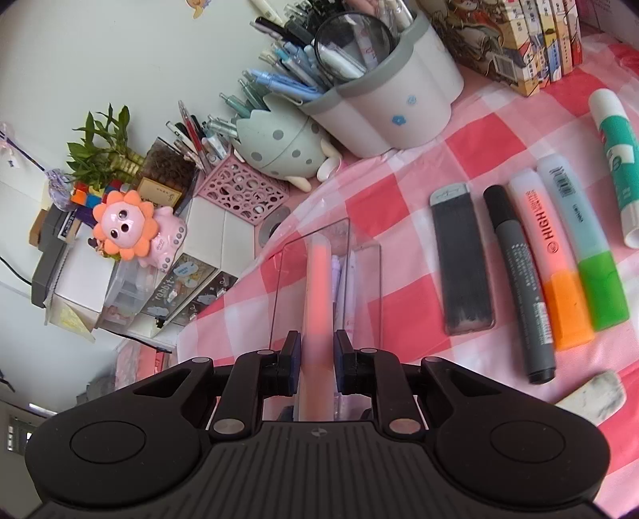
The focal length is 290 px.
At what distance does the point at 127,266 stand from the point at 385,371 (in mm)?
309

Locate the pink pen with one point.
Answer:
[318,296]

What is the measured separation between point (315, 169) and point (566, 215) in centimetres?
24.7

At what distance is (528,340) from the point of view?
11.8cm

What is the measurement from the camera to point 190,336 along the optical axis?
0.336 metres

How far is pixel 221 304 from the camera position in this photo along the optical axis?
31.9 cm

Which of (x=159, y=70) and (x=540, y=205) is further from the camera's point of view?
(x=159, y=70)

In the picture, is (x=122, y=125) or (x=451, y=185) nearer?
(x=451, y=185)

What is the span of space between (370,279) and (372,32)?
19.4 centimetres

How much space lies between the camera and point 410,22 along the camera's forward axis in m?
0.166

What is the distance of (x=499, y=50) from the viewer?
0.159 meters

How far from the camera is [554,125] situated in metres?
0.150

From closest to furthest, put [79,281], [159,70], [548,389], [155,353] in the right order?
[548,389] → [159,70] → [79,281] → [155,353]

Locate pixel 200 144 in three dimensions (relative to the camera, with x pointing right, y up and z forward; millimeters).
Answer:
(-130, 138, 291)

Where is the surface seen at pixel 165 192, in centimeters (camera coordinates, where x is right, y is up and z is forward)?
(-17.9, 9.0, 30.9)

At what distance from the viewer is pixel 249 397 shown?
68 mm

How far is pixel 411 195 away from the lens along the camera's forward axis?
0.226 m

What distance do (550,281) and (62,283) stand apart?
0.441 metres
